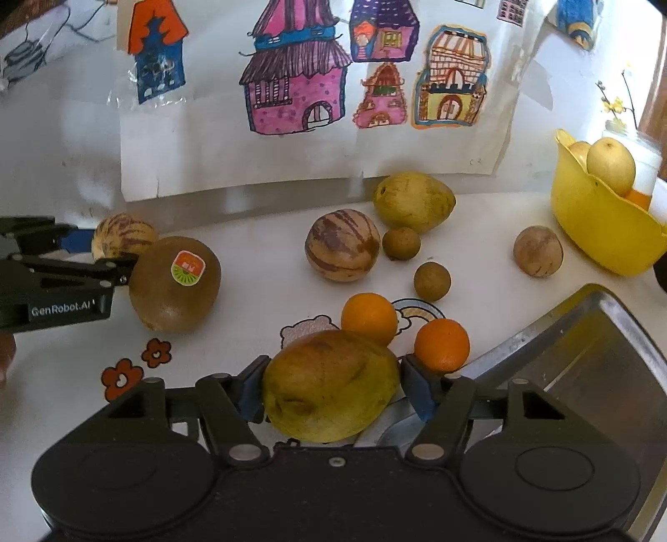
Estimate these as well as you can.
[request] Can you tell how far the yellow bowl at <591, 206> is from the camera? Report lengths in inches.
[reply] 9.0
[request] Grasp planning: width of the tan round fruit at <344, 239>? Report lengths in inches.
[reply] 1.8
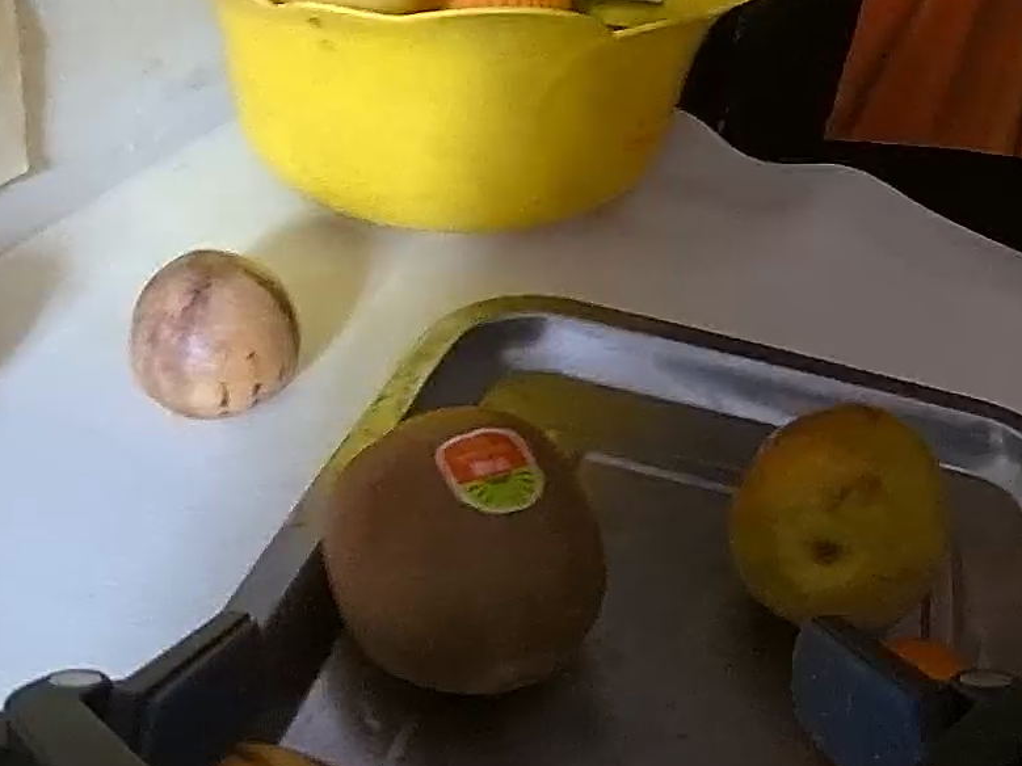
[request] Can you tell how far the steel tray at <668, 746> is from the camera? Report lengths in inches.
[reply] 7.8
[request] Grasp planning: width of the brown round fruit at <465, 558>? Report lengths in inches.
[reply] 2.1
